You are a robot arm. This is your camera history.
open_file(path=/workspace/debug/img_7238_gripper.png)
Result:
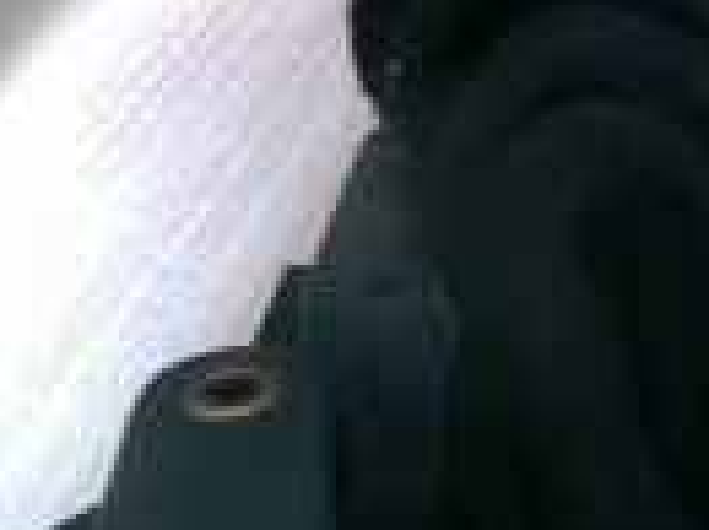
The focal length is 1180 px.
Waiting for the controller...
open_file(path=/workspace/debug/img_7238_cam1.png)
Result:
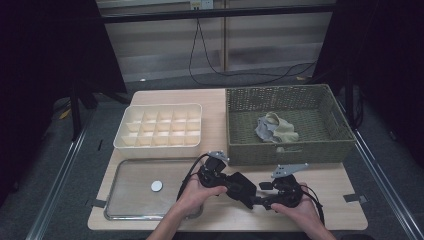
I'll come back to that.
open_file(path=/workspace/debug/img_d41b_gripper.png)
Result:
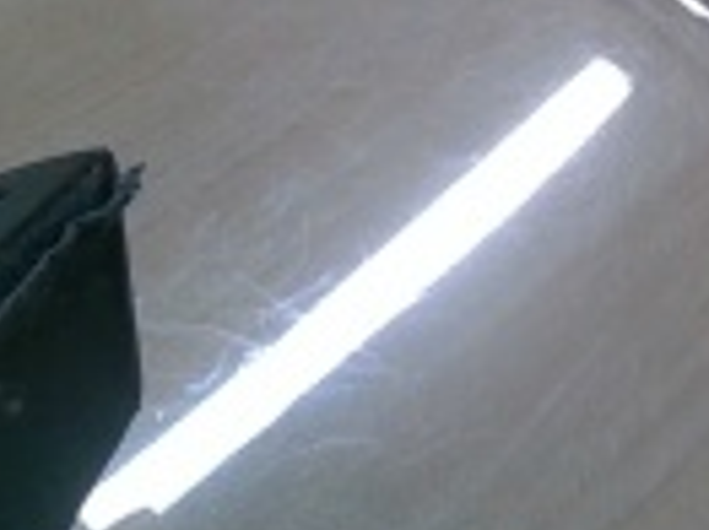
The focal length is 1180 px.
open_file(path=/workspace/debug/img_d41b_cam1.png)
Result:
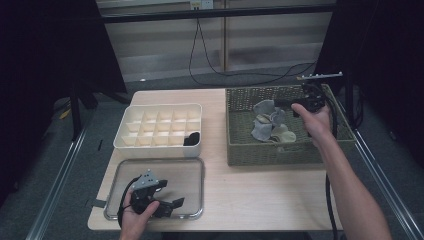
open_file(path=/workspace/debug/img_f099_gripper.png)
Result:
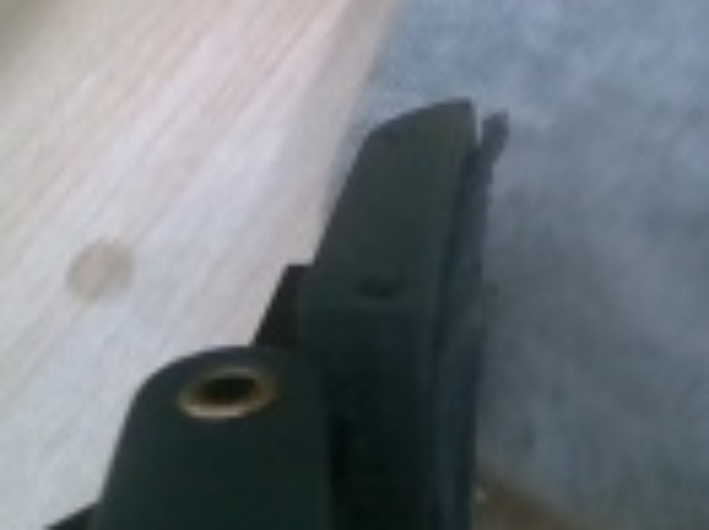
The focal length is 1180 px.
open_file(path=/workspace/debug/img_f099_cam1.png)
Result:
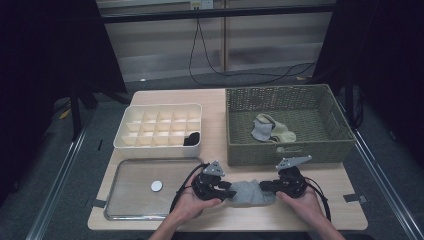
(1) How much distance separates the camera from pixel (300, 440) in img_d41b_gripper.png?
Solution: about 138 mm
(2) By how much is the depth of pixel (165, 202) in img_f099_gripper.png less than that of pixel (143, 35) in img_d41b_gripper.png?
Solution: 37 mm
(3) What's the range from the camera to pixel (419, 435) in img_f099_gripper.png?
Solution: about 72 mm
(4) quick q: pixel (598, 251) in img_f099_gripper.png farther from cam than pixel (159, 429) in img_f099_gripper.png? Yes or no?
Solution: yes
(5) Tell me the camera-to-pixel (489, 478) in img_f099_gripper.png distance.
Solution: about 102 mm
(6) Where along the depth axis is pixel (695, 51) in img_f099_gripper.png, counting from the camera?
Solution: about 119 mm
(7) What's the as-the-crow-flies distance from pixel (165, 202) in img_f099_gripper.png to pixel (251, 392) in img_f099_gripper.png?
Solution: about 58 mm
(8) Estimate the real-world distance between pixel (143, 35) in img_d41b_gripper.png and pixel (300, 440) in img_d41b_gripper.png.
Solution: about 61 mm
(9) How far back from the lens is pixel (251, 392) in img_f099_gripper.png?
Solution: about 71 mm
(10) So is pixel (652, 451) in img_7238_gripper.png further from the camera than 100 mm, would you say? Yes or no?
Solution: no
